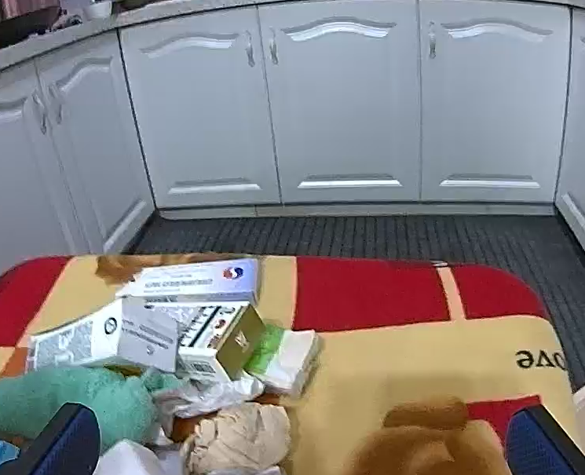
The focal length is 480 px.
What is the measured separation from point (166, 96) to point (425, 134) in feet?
2.719

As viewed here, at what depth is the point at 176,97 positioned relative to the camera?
148.2cm

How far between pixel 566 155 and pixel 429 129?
0.454 meters

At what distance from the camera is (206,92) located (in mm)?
1463

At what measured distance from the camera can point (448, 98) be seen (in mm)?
1364

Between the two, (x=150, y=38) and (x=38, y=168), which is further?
(x=150, y=38)

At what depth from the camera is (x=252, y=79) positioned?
1425 millimetres

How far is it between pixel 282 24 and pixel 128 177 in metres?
0.680

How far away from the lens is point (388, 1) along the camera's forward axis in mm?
1247

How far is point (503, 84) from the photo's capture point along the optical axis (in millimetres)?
1312

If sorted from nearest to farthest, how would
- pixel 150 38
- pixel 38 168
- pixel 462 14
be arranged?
pixel 38 168 → pixel 462 14 → pixel 150 38

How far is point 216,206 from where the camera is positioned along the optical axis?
167.8 centimetres

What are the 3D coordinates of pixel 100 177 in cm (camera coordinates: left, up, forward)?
(55.9, 18.0, 133.0)

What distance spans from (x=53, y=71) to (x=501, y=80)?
1246 millimetres

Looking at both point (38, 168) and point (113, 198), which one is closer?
point (38, 168)

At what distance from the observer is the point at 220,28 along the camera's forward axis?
1352mm

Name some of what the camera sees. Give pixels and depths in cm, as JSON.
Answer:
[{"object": "dark floor mat", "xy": [371, 238], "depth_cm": 148.9}]

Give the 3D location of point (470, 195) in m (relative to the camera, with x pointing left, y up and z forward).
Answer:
(-0.582, 0.144, 1.511)
